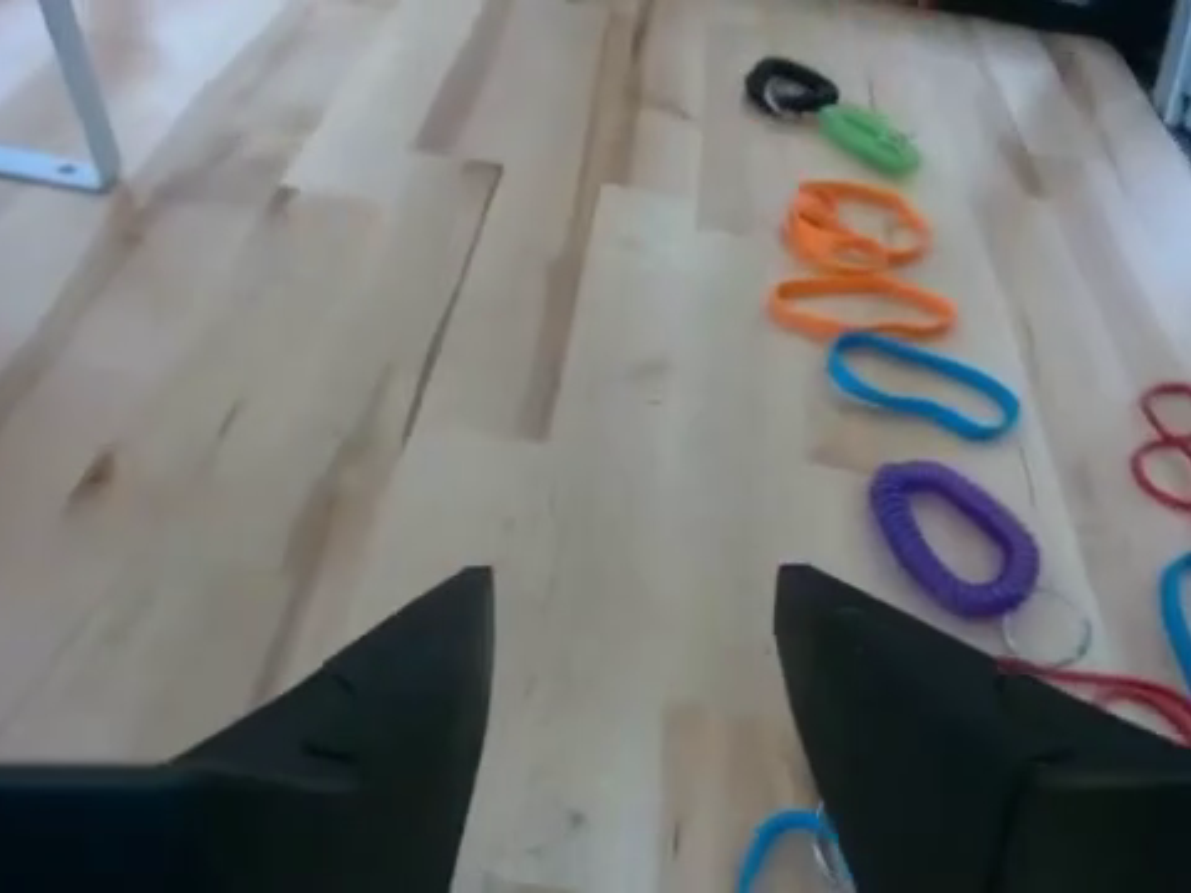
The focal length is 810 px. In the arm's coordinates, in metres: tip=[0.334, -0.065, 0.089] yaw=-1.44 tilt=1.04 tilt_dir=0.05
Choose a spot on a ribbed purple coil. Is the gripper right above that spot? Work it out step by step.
Ribbed purple coil: pixel (976, 599)
Where the gripper would land: (553, 813)
Offset right in the picture ≈ 0.124 m
Offset up in the picture ≈ 0.060 m
Picture right, in the arm's axes = (cos(yaw), sin(yaw)) = (cos(-1.44), sin(-1.44)) = (0.130, -0.991)
Picture up, in the arm's axes = (-sin(yaw), cos(yaw)) = (0.991, 0.130)
Move = offset right × picture right + offset up × picture up = 0.124 × (0.130, -0.991) + 0.060 × (0.991, 0.130) = (0.076, -0.115) m
Goal = tip + move = (0.334, -0.065) + (0.076, -0.115) = (0.410, -0.180) m
Distance to move = √(0.076² + (-0.115)²) = 0.138 m
Lined up (within 0.02 m)? 0.138 ≥ 0.02, so no
